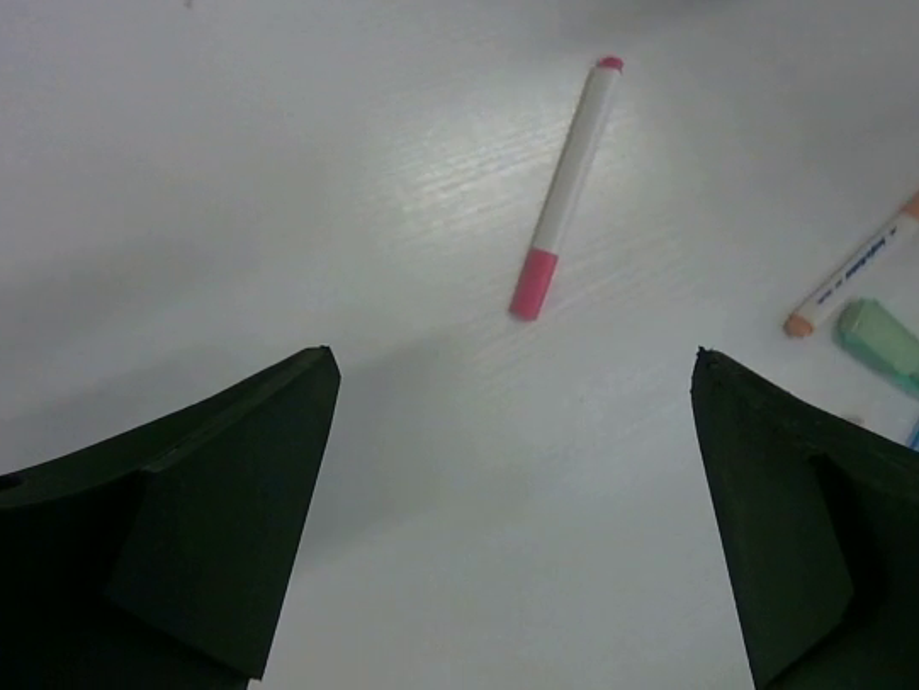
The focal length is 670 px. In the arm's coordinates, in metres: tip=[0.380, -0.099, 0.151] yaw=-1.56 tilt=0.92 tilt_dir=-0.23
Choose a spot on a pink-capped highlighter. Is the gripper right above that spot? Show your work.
Pink-capped highlighter: pixel (590, 119)
Going straight down, the gripper lands at: (425, 330)
Offset right in the image ≈ 0.073 m
Offset up in the image ≈ 0.092 m
Image right, in the arm's axes = (cos(yaw), sin(yaw)) = (cos(-1.56), sin(-1.56)) = (0.011, -1.000)
Image up, in the arm's axes = (-sin(yaw), cos(yaw)) = (1.000, 0.011)
Move = offset right * image right + offset up * image up = 0.073 * (0.011, -1.000) + 0.092 * (1.000, 0.011) = (0.093, -0.072) m
Target = tip + move = (0.380, -0.099) + (0.093, -0.072) = (0.473, -0.171) m
Length of the move = sqrt(0.093^2 + (-0.072)^2) = 0.118 m
Lined up (within 0.02 m)? 0.118 >= 0.02, so no
